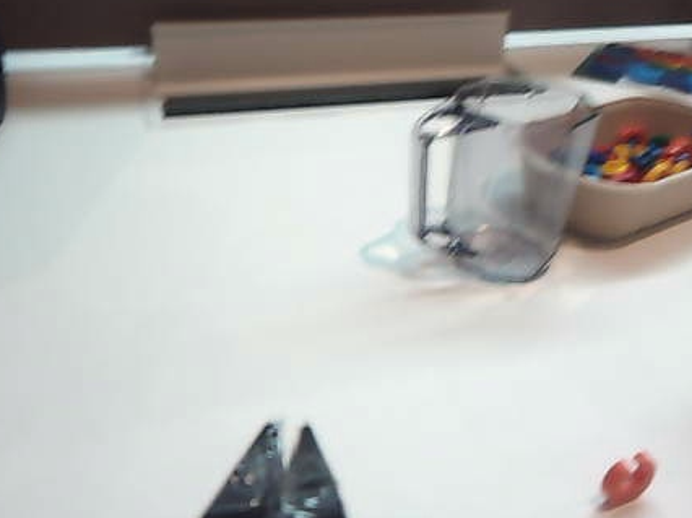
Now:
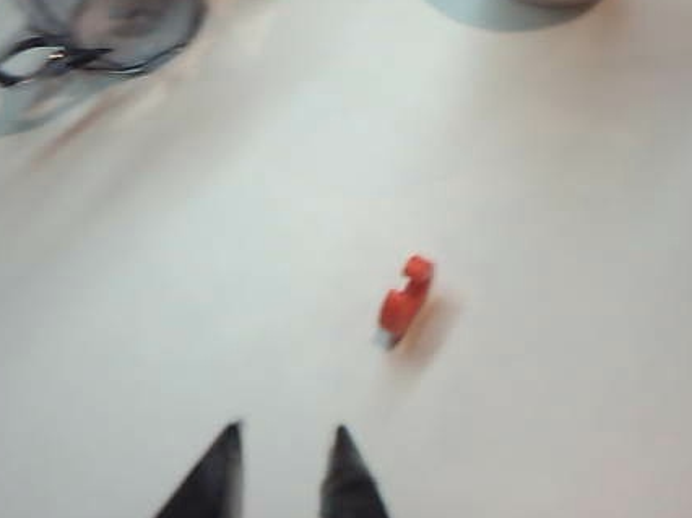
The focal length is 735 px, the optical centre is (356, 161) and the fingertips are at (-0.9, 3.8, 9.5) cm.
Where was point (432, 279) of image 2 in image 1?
[651, 478]
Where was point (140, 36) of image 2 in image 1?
[498, 263]
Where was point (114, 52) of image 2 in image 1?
[482, 262]
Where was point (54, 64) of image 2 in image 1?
[449, 249]
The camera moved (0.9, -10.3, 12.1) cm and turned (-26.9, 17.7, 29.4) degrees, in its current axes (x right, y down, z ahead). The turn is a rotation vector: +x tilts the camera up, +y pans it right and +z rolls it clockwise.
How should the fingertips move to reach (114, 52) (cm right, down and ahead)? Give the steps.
In image 1: (482, 262)
Lens distortion: small
Without the rotation = (482, 262) rotated by (26.9, -17.7, -29.4) degrees = (202, -100)
Parallax in y = -100 - 52 = -152 px
Pixels from centre = -100 - 161 = -261 px
Depth = (focal length · move down - pixels from centre · move ahead) / parallax = (735 · (-10.3) - (-261) · 12.1) / (-152) = (-7570.5 - (-3158.1)) / (-152) = -4412.4 / (-152) = 29.0 cm
Right of the camera = (x - centre x) · depth / focal length = (114 - 356) · 29.0 / 735 = -9.5 cm
Down from the camera = (y - centre y) · depth / focal length = (52 - 161) · 29.0 / 735 = -4.3 cm
Offset = (right, down, depth) - fingertips = (-9.5, -4.3, 29.0) - (-0.9, 3.8, 9.5) = (-8.6, -8.1, 19.5) cm
Between the fingers? no
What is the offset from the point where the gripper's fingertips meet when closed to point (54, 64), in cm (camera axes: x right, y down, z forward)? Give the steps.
In image 1: (449, 249)
Lens distortion: small
Without the rotation = (449, 249) rotated by (26.9, -17.7, -29.4) degrees = (165, -96)
Parallax in y = -96 - 64 = -160 px
Pixels from centre = -96 - 161 = -257 px
Depth = (focal length · move down - pixels from centre · move ahead) / parallax = (735 · (-10.3) - (-257) · 12.1) / (-160) = (-7570.5 - (-3109.7)) / (-160) = -4460.8 / (-160) = 27.9 cm
Right of the camera = (x - centre x) · depth / focal length = (54 - 356) · 27.9 / 735 = -11.5 cm
Down from the camera = (y - centre y) · depth / focal length = (64 - 161) · 27.9 / 735 = -3.7 cm
Offset = (right, down, depth) - fingertips = (-11.5, -3.7, 27.9) - (-0.9, 3.8, 9.5) = (-10.6, -7.5, 18.4) cm
Between the fingers? no
